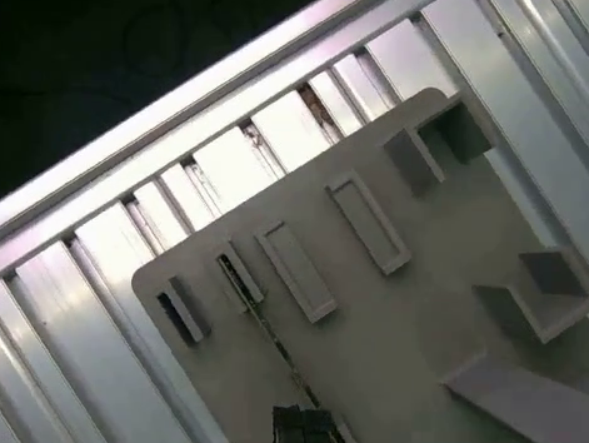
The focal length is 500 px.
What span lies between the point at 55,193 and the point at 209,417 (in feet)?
0.502

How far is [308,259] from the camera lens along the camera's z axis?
10.47 inches

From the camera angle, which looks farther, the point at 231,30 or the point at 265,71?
the point at 231,30

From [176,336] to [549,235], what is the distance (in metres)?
0.220

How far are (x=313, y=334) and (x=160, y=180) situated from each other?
122mm

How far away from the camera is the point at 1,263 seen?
0.269 meters

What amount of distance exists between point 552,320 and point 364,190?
113 millimetres

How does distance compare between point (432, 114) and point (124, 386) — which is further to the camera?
point (124, 386)

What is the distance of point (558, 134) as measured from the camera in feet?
0.986

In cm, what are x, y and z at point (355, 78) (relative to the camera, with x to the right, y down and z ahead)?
(3.5, -8.3, 29.3)

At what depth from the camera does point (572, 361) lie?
0.928 feet

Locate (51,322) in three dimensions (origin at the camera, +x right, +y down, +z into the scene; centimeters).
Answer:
(-13.7, 5.7, 27.0)

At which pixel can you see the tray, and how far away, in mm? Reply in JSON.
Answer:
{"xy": [410, 346], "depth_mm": 276}

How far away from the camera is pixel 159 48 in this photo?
3.601ft

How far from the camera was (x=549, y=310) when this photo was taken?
26.0 cm

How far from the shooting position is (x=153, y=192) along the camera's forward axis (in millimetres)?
280

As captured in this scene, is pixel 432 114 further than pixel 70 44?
No

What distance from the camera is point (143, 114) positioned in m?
0.280
